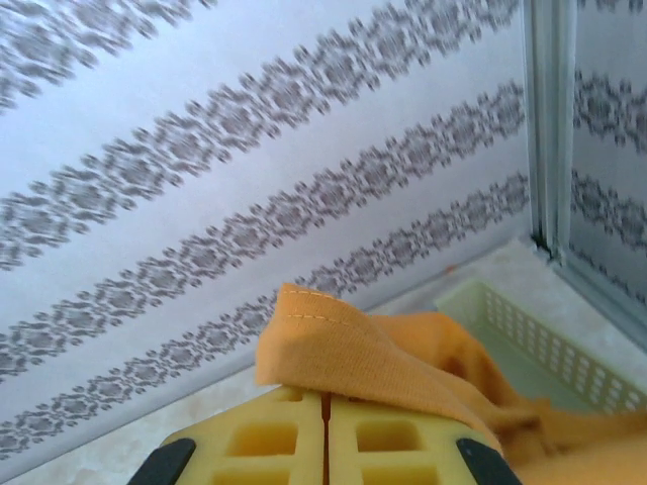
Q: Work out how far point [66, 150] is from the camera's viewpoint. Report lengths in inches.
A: 15.2
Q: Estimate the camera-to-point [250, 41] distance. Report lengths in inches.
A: 14.7
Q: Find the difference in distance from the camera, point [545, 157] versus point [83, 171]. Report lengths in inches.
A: 4.4
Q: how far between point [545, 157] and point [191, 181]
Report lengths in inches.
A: 17.5
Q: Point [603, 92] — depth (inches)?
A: 16.0
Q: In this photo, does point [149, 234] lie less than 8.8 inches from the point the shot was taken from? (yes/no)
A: no
